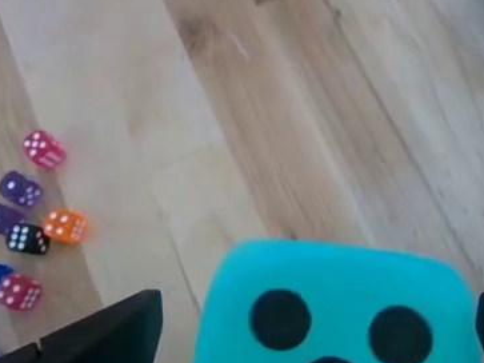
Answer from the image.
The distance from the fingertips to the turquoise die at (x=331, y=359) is 1.7 centimetres.
